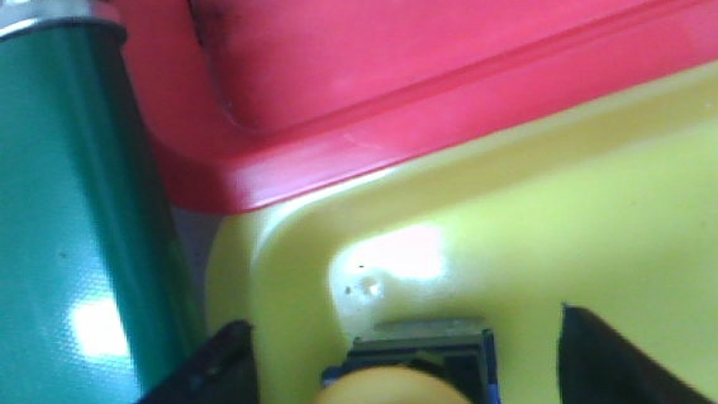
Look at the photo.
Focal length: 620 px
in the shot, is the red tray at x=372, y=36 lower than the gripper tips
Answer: no
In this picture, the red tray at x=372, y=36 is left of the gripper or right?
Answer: left
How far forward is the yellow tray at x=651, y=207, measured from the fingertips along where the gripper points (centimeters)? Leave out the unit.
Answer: 6.5
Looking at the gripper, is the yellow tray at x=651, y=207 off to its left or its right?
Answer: right
